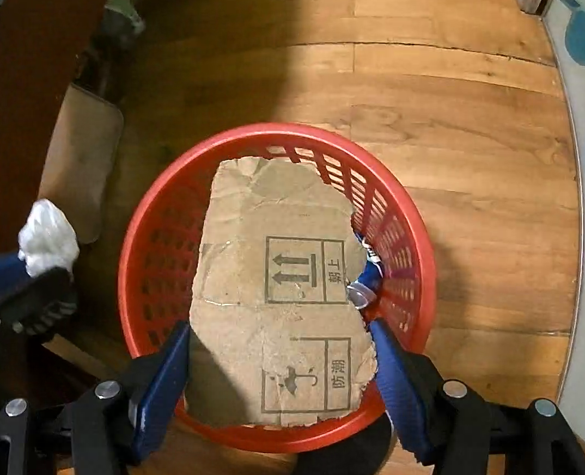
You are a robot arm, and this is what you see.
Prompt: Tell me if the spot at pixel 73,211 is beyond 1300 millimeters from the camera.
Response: No.

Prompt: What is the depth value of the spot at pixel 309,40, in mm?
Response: The distance from the camera to the spot at pixel 309,40 is 537 millimeters.

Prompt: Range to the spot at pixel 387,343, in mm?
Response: In camera coordinates, the spot at pixel 387,343 has a depth of 104 millimeters.

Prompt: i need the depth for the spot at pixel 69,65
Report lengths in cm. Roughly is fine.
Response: The camera sees the spot at pixel 69,65 at a depth of 28 centimeters.

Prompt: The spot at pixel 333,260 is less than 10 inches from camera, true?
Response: Yes.

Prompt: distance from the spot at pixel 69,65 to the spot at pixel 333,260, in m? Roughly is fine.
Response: Measured in 3D, the distance from the spot at pixel 69,65 to the spot at pixel 333,260 is 0.37 meters.

